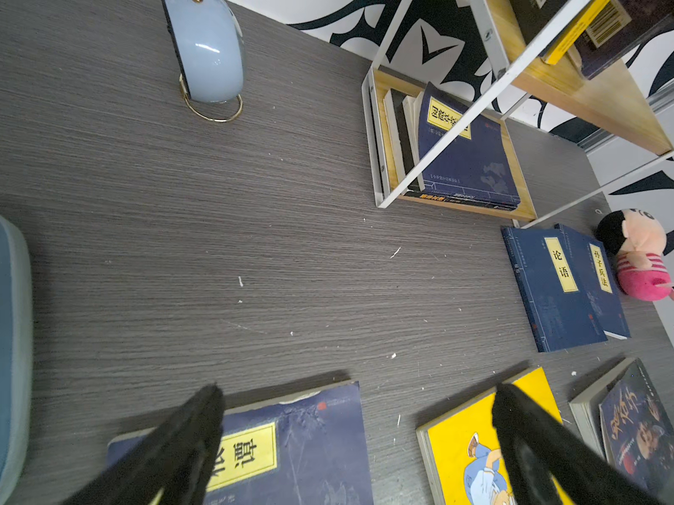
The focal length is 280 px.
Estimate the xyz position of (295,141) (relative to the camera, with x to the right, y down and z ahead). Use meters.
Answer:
(-0.051, -0.132, 0.354)

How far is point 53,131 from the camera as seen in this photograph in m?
0.259

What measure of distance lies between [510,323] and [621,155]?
0.677 metres

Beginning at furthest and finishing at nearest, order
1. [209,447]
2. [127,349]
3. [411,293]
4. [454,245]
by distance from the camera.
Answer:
[454,245] → [411,293] → [127,349] → [209,447]

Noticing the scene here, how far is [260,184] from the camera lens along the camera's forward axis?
318mm

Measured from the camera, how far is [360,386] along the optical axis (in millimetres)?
288

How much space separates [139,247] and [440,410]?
1.102ft

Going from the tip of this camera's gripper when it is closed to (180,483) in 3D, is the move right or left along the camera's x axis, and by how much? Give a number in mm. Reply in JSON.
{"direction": "left", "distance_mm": 47}

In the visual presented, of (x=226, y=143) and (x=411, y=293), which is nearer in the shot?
(x=226, y=143)

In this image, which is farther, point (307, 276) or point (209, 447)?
point (307, 276)

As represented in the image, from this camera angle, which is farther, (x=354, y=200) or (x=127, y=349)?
(x=354, y=200)

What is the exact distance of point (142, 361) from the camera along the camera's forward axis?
23.2 cm

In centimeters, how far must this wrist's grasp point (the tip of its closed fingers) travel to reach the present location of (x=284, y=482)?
18.8

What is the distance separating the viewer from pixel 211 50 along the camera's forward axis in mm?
247

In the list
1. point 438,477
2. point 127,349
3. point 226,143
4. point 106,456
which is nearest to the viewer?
point 106,456

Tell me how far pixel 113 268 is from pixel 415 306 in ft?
0.983

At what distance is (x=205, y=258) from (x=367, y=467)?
0.229 m

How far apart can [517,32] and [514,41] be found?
2.2 cm

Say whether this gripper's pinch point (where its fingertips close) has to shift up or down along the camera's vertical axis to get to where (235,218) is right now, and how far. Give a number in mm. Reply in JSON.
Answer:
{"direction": "up", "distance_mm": 80}

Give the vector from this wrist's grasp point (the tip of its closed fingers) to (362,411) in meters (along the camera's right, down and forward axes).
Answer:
(0.020, 0.098, 0.186)

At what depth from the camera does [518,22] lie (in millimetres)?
220

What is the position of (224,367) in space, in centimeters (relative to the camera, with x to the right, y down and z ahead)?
(-9.4, 9.1, 25.1)

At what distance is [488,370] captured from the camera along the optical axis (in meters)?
0.354

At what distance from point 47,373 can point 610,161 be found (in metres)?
1.108

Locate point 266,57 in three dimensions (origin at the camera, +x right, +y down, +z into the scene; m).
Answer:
(-0.093, -0.247, 0.381)

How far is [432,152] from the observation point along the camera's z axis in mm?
265

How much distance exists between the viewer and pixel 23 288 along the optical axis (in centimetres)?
20.0
